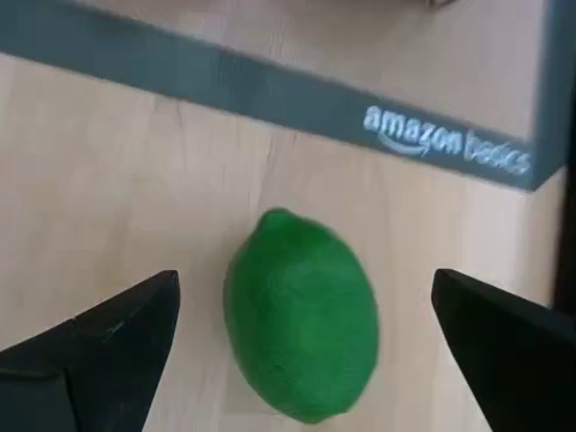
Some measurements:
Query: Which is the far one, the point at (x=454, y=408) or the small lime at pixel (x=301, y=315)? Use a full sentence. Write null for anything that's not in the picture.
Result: Between the small lime at pixel (x=301, y=315) and the point at (x=454, y=408), the one that lies farther from the camera is the point at (x=454, y=408).
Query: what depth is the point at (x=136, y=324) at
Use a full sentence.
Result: The estimated depth of the point at (x=136, y=324) from the camera is 78 mm.
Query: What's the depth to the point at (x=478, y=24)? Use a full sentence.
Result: From the viewpoint of this photo, the point at (x=478, y=24) is 195 mm away.
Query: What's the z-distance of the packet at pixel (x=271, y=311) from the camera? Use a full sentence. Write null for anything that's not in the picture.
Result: null
